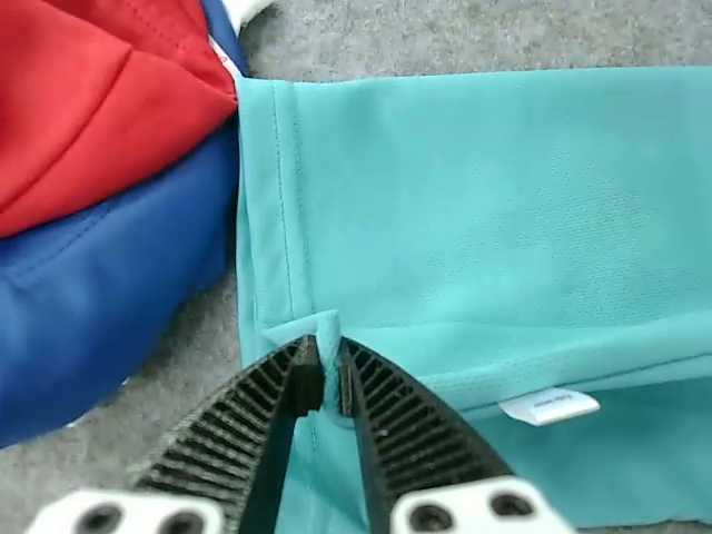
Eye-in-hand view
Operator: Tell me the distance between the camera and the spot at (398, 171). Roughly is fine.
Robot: 165 mm.
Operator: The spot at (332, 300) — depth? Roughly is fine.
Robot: 160 mm.
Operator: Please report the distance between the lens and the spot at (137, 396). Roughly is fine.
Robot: 170 mm.
